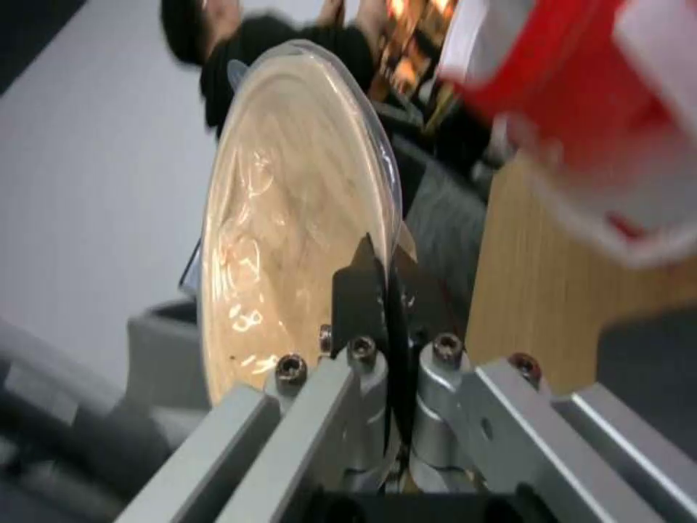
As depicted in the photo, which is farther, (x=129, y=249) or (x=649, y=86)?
(x=129, y=249)

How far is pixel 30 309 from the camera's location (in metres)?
2.228

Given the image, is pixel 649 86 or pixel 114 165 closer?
pixel 649 86

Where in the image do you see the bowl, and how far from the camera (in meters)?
(283, 240), 0.209 meters

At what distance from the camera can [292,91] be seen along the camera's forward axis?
17.6 centimetres

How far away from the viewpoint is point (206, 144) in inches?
106.26

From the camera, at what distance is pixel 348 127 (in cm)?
14.6

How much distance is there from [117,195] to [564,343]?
2839mm

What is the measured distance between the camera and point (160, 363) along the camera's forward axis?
3.794 ft

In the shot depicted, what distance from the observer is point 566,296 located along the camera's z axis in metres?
0.475

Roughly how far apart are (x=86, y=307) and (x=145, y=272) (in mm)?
383

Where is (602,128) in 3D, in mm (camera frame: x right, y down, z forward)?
(164, -65, 226)

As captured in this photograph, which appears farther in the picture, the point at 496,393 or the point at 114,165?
the point at 114,165

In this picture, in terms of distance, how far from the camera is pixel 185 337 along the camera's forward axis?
3.714 feet

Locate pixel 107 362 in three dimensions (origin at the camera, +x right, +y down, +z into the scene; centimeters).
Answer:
(-153.2, 47.6, 223.6)

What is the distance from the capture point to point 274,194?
0.684 ft

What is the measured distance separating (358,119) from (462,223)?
0.836 m

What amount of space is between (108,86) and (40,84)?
0.449 meters
